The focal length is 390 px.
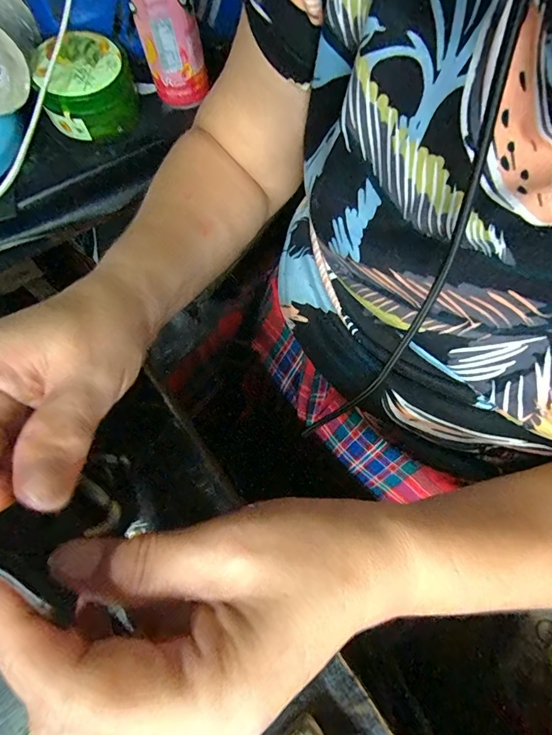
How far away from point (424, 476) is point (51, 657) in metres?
0.26

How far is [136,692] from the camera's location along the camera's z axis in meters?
0.10

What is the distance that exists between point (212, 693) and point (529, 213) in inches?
7.85

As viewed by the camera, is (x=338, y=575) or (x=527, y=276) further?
(x=527, y=276)

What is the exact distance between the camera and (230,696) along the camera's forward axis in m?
0.10

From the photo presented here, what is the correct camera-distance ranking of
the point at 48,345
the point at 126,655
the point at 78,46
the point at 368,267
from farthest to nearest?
the point at 78,46, the point at 368,267, the point at 48,345, the point at 126,655

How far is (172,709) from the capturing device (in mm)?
95

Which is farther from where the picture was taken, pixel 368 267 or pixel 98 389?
pixel 368 267

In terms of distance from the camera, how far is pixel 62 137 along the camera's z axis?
449 millimetres

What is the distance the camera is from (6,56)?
0.38 meters

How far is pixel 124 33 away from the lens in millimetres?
466

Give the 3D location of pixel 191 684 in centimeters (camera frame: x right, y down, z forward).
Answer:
(-2.1, 8.0, 9.9)

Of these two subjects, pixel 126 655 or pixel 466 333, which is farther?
pixel 466 333

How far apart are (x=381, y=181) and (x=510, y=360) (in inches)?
4.48

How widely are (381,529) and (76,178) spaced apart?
0.49 metres

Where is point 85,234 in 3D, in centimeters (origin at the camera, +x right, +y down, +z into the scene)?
(-23.0, -16.1, 48.3)

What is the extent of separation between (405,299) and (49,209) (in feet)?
1.38

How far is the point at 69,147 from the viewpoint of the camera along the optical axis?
1.487 ft

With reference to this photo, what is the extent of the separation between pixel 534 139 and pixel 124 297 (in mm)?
188

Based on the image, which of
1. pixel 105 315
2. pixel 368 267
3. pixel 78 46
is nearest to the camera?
pixel 105 315

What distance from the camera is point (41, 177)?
443 mm

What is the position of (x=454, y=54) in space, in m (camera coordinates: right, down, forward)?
(0.075, -0.130, 0.164)

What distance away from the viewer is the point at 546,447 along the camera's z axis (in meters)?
0.25
